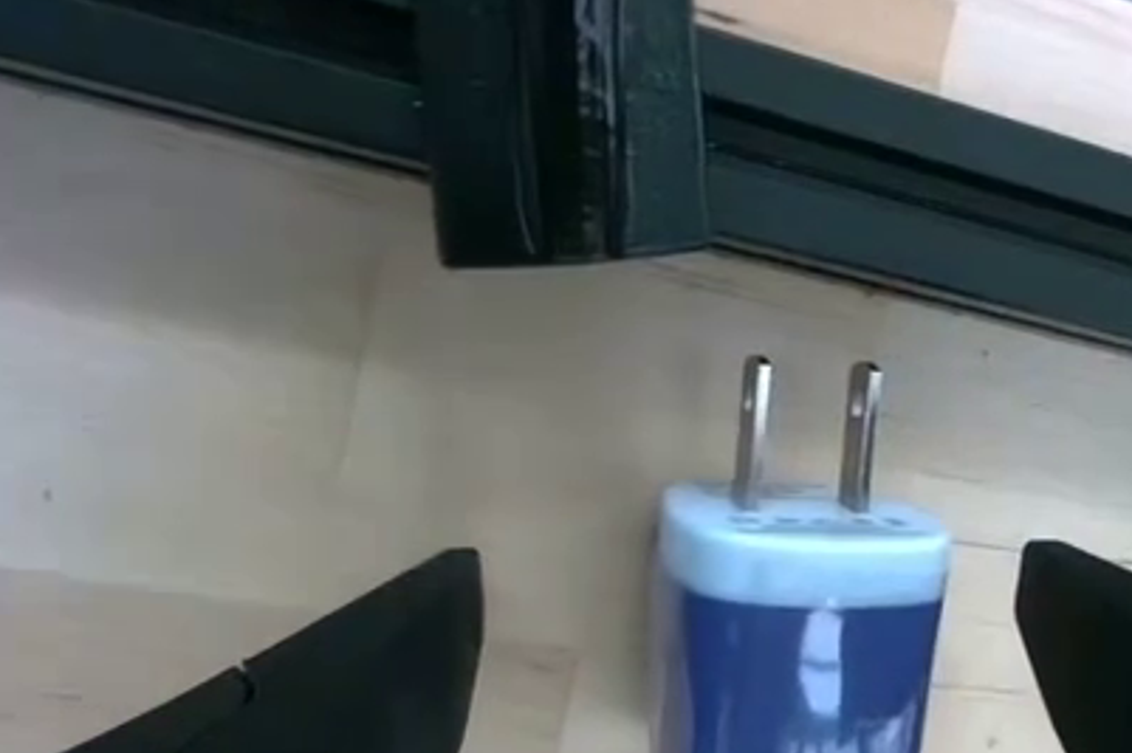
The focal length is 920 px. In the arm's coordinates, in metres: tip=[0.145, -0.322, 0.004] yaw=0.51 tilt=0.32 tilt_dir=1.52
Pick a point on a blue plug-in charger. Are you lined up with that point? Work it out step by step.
Blue plug-in charger: pixel (800, 573)
Going straight down, the gripper lands at: (776, 595)
Error right in the image: about -0.002 m
Error up in the image: about 0.007 m
Image right, in the arm's axes = (cos(yaw), sin(yaw)) = (cos(0.51), sin(0.51)) = (0.873, 0.488)
Image up, in the arm's axes = (-sin(yaw), cos(yaw)) = (-0.488, 0.873)
Move = error right * image right + error up * image up = -0.002 * (0.873, 0.488) + 0.007 * (-0.488, 0.873) = (-0.005, 0.005) m
Target = tip + move = (0.145, -0.322) + (-0.005, 0.005) = (0.140, -0.317) m
Length of the move = sqrt((-0.005)^2 + 0.005^2) = 0.007 m
Lined up (within 0.02 m)? 0.007 < 0.02, so yes
